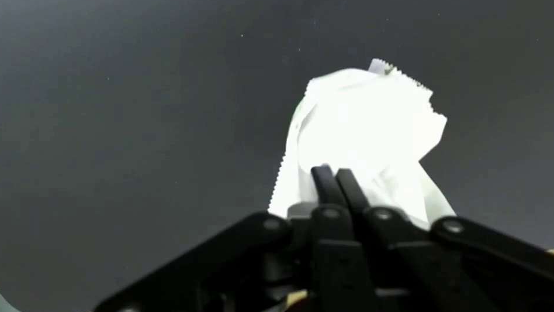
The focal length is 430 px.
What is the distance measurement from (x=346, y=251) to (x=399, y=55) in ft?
1.156

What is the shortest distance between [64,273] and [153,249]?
16.8 centimetres

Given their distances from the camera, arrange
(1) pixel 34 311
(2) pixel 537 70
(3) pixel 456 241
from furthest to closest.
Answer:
1. (1) pixel 34 311
2. (2) pixel 537 70
3. (3) pixel 456 241

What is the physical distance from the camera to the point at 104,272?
632mm

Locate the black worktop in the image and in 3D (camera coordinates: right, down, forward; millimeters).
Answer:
(114,110), at (-188, -52, 487)

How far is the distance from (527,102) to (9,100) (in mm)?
567

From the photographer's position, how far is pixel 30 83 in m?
0.482

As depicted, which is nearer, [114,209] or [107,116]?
[107,116]

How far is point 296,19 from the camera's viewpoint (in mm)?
411

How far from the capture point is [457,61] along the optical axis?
1.363ft

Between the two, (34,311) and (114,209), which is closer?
(114,209)

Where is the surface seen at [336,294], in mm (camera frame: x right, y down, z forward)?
(12, 28, 87)

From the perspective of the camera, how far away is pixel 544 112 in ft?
1.418

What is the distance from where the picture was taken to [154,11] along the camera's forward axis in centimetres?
42.2

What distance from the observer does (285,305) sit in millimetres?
126

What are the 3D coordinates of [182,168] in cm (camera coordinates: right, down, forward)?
(-11.6, 1.6, 51.8)

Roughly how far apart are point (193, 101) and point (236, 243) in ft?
1.236

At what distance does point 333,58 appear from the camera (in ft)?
1.400
